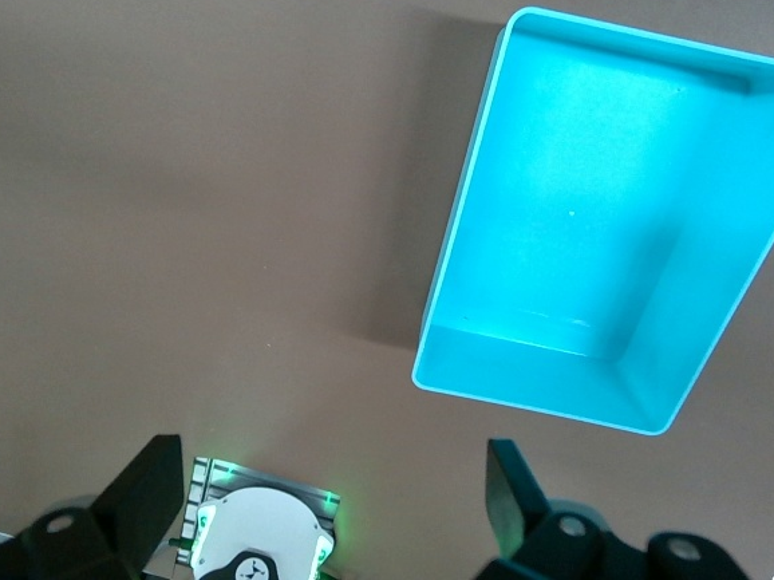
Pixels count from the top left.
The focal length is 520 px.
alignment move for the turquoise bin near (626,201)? Move the gripper 253mm to the right and 77mm up.
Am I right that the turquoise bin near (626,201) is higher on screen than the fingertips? Yes.
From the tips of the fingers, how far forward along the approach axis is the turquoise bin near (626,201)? Something like 335mm.
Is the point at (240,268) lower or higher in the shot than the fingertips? The point at (240,268) is higher in the shot.
